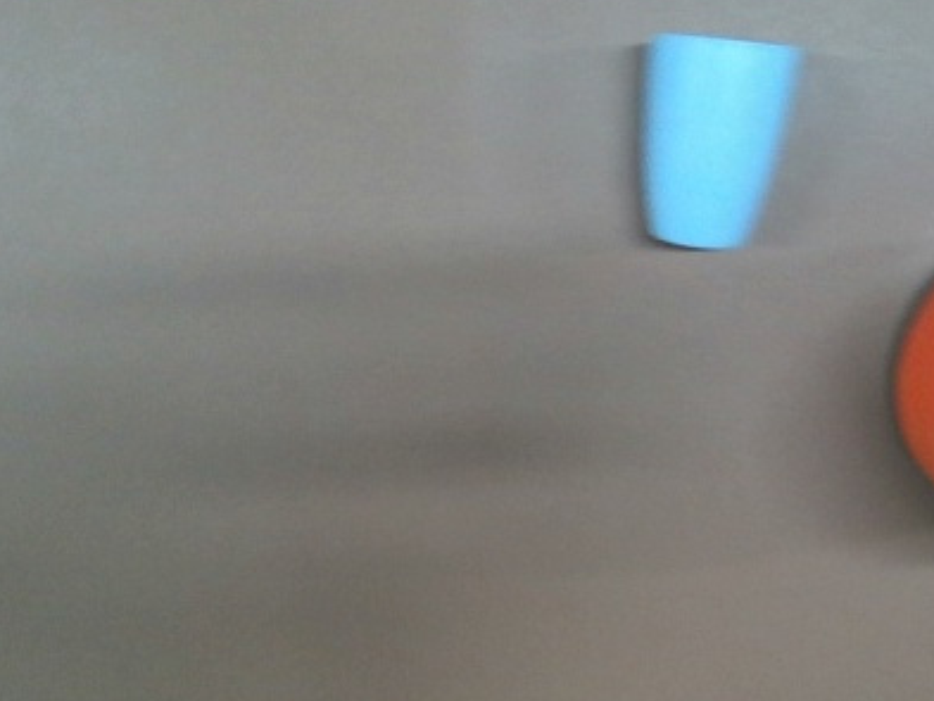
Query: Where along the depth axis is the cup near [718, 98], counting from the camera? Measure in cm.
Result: 46.3 cm
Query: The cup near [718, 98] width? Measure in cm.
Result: 7.2 cm
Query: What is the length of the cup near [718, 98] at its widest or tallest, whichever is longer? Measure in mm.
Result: 109 mm
